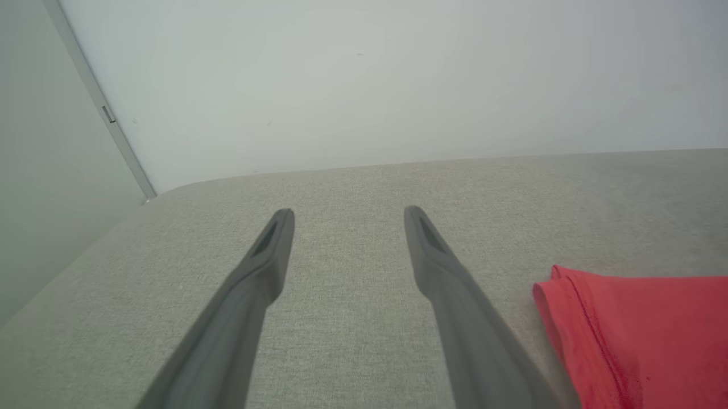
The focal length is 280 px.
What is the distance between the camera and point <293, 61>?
Approximately 54.4 cm.

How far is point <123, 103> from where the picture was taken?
Approximately 59.5 cm.

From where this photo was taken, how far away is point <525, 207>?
Approximately 31.2 cm.

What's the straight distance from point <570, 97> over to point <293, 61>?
Approximately 56.4 cm.

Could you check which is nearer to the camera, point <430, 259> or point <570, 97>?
Point <430, 259>.

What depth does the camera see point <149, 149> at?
Approximately 65.3 cm.

